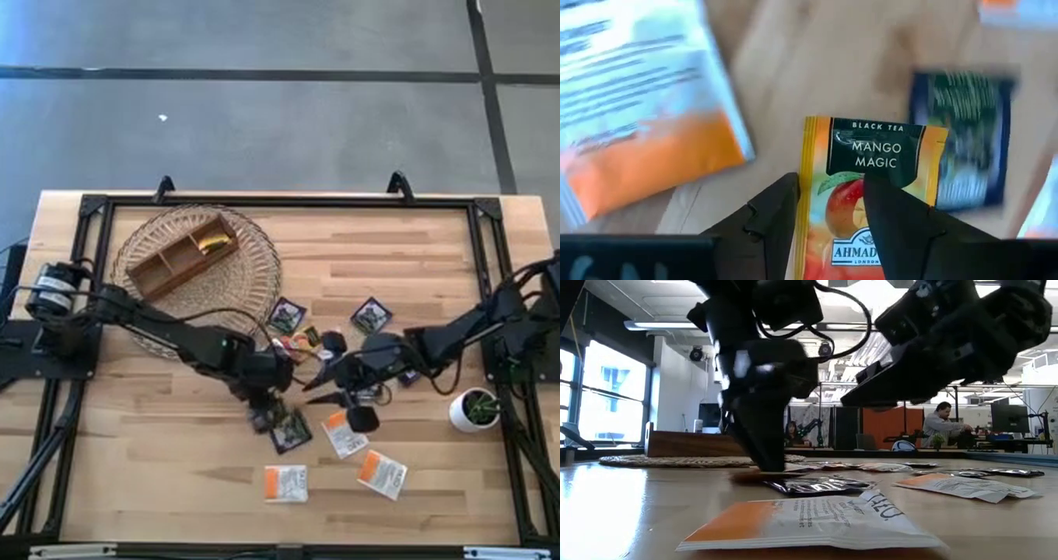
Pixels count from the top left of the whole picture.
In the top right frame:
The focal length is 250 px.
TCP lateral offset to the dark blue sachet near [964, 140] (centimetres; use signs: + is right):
+5.4
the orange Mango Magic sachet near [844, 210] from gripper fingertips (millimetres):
12
